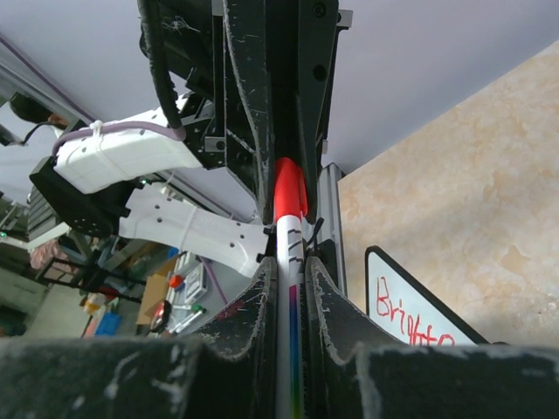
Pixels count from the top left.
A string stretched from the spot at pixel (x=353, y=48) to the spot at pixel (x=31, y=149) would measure 3398mm.
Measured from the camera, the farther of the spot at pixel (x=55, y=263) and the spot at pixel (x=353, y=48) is the spot at pixel (x=55, y=263).
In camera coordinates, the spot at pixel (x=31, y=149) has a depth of 3245mm.
